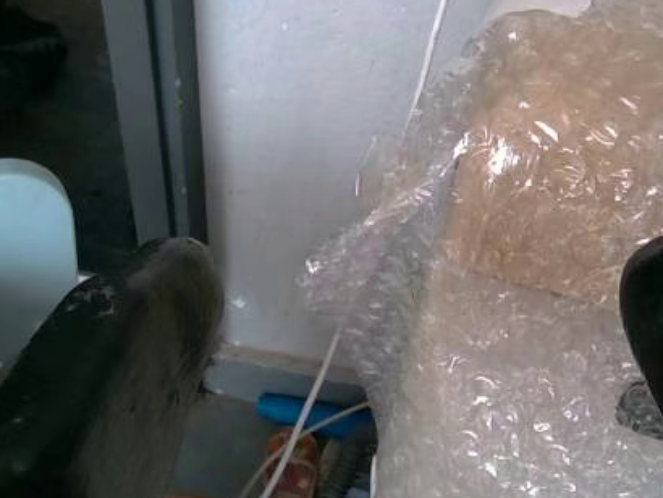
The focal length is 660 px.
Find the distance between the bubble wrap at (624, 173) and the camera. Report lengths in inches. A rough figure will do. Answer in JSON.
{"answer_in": 6}

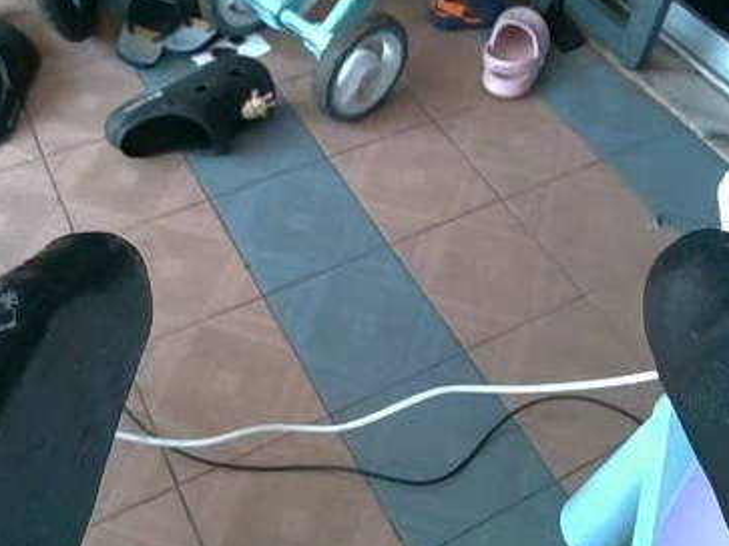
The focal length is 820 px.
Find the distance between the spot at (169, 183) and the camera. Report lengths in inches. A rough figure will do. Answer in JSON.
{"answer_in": 45}

